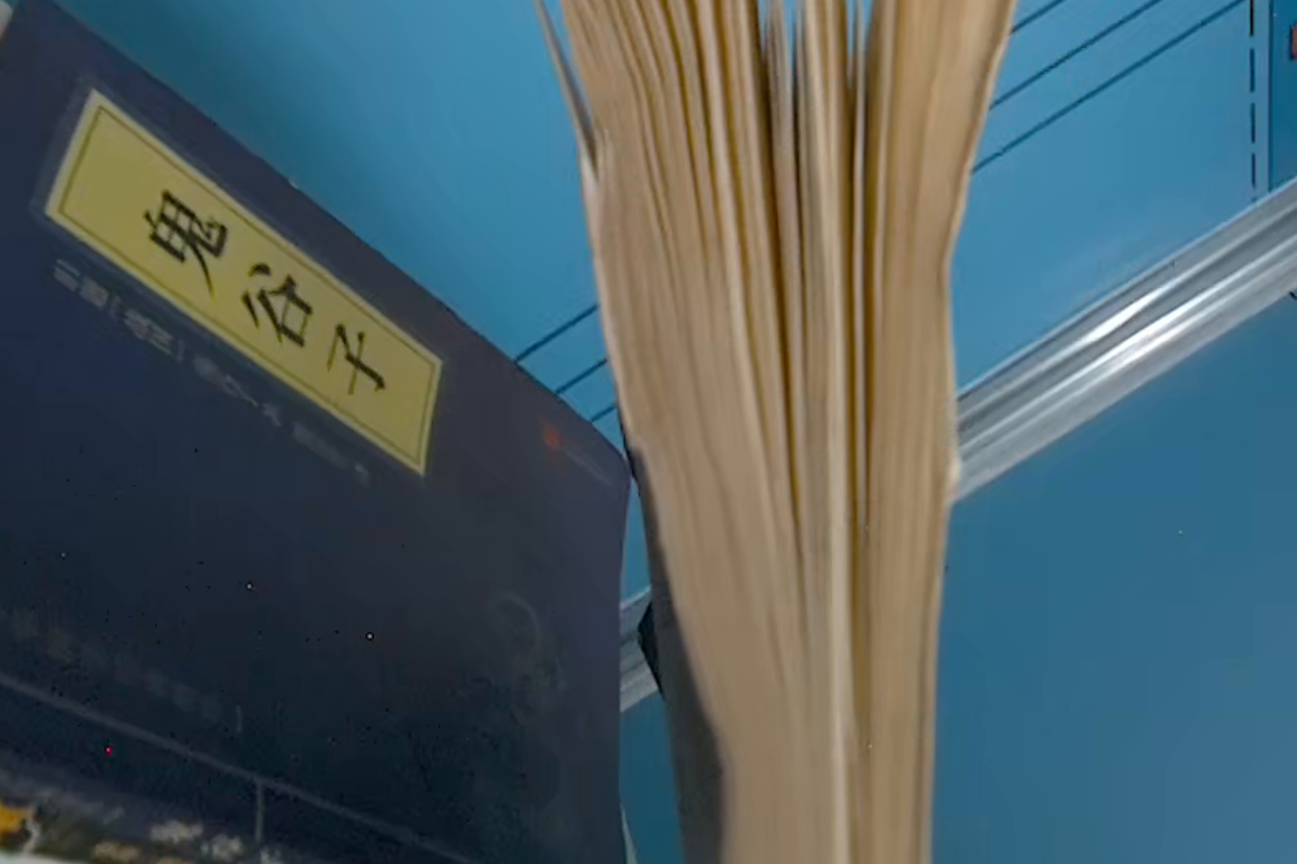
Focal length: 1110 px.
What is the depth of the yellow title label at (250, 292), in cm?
21.5
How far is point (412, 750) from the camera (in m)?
0.214
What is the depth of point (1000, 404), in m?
0.739
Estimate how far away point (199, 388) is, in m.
0.201
